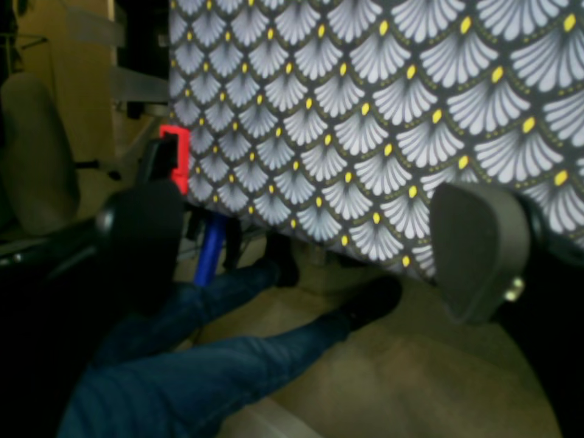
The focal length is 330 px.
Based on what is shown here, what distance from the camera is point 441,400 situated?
3.207 feet

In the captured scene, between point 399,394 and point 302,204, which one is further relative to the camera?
point 399,394

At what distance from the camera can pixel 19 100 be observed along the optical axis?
3.418 ft

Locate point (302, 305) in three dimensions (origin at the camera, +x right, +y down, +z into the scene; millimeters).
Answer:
(42, 325, 1243)

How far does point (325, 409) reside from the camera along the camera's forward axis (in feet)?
4.171

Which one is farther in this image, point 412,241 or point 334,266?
point 334,266

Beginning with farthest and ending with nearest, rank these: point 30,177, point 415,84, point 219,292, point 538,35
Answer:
point 30,177 > point 219,292 > point 415,84 > point 538,35

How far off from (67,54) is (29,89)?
1360mm

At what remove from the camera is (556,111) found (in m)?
0.133

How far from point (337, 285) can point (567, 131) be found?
41.00 inches

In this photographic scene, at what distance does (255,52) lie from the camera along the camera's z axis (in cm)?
22.1

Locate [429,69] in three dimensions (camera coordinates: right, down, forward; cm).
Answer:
(6.8, -7.4, 16.0)

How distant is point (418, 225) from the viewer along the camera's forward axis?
0.575 feet

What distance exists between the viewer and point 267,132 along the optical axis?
0.748 feet

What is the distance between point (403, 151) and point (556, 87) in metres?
0.069

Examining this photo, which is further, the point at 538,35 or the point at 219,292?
the point at 219,292

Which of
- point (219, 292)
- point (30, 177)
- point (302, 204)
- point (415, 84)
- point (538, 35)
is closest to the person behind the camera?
point (538, 35)

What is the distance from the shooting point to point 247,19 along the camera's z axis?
0.724 feet

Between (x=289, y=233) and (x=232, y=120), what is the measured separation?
0.308 feet

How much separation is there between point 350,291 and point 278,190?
0.944 meters

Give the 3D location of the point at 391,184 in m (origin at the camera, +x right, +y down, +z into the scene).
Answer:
(0.055, -0.019, 0.181)

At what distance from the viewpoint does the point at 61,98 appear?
2245 mm
